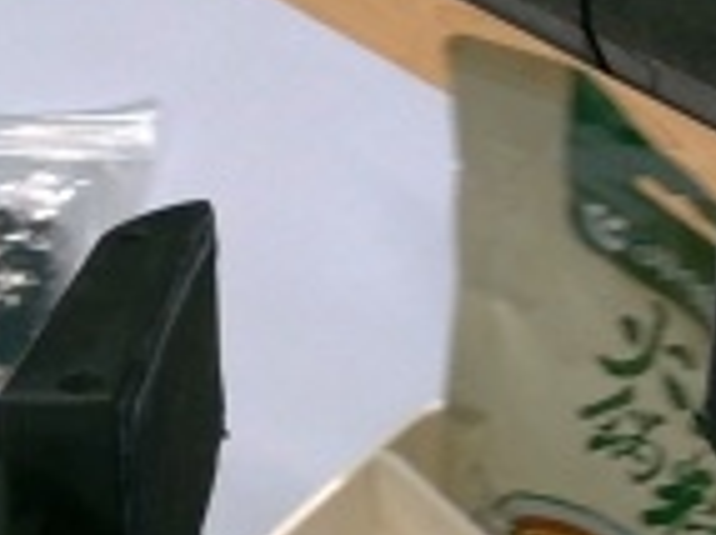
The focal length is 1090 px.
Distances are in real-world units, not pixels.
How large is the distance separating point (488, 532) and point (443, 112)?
215mm

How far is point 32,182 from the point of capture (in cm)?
41.0

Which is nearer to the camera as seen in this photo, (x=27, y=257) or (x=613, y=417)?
(x=613, y=417)

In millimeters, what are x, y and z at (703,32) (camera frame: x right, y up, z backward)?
(494, 337, -1529)

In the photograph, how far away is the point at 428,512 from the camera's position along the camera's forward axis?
0.905 ft

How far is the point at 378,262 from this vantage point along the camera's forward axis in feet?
1.311

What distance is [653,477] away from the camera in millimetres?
240

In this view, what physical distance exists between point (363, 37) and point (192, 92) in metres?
0.089

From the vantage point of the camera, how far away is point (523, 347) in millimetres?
254

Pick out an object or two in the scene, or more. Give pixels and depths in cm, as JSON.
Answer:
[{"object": "green pouch", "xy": [593, 382], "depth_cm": 24.4}]

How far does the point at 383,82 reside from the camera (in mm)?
461

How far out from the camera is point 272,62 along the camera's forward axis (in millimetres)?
469

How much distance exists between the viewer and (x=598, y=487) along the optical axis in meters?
0.252

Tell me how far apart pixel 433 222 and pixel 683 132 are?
134mm

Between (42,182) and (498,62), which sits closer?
(498,62)

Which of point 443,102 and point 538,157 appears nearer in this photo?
point 538,157

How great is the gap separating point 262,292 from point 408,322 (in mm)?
53

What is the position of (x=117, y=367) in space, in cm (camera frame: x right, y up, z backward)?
(-1.6, -0.7, -7.3)
